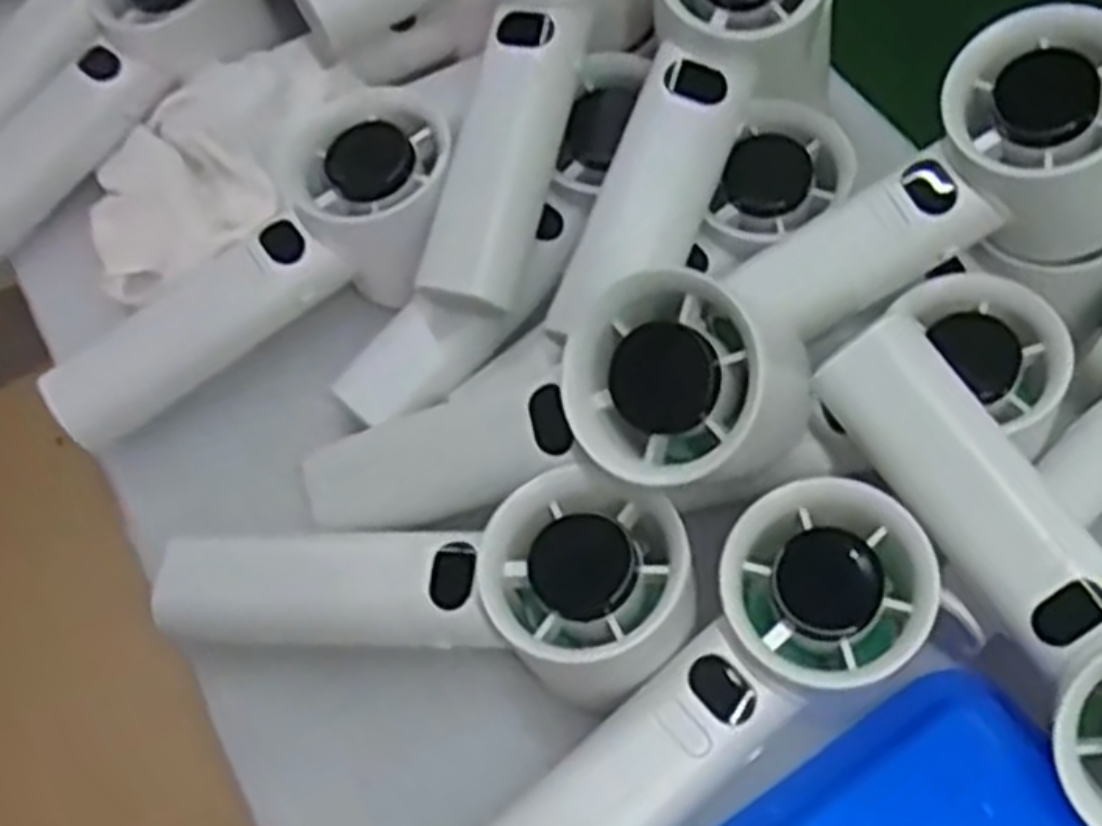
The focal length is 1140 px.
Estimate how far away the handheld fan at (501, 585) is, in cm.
33.1
